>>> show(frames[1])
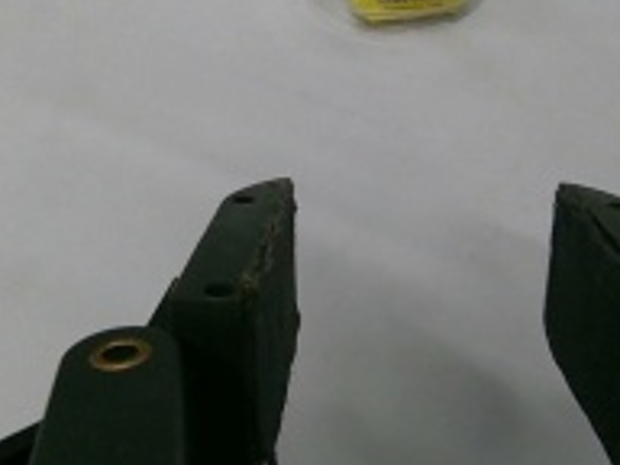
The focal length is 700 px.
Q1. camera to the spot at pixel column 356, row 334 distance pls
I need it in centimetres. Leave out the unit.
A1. 12.6

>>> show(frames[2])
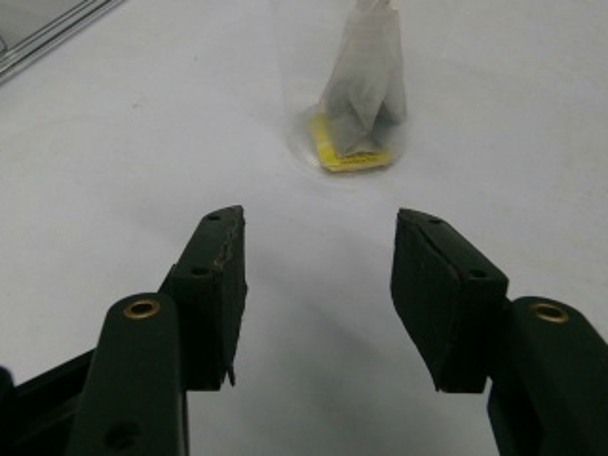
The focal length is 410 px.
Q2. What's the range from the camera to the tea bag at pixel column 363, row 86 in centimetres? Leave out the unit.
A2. 14.4

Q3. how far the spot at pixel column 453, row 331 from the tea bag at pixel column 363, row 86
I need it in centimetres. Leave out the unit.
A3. 9.7

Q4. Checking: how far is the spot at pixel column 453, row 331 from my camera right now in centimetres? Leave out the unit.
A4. 7.4

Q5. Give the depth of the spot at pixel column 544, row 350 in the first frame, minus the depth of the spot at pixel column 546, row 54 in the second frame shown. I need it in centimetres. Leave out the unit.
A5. -8.9

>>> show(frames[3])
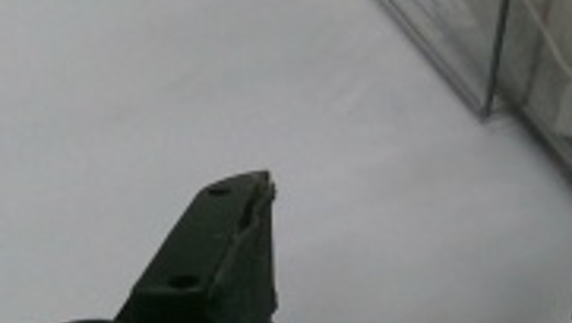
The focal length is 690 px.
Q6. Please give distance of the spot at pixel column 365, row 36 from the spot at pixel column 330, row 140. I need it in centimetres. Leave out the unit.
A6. 4.2

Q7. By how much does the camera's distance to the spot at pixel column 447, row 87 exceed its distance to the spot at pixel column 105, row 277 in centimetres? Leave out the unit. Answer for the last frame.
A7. 2.9

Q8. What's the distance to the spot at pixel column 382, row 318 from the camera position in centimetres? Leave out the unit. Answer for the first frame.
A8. 12.7

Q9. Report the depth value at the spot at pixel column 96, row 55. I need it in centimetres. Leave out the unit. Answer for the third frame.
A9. 20.2

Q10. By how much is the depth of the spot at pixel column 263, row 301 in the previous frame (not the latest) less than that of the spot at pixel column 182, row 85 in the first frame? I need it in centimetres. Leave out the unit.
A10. 3.4

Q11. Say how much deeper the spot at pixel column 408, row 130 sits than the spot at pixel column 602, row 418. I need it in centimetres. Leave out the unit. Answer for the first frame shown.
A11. 7.1

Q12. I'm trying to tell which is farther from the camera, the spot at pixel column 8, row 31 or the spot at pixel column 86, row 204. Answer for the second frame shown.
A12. spot at pixel column 8, row 31

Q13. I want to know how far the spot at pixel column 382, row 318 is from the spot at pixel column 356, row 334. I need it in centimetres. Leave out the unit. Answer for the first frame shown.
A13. 0.6

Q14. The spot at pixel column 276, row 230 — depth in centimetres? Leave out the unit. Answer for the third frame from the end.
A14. 8.8

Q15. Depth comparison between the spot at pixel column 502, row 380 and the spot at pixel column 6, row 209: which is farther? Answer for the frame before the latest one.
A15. spot at pixel column 6, row 209

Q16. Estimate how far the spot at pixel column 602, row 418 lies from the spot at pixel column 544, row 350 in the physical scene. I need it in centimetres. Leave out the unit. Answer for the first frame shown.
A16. 4.1

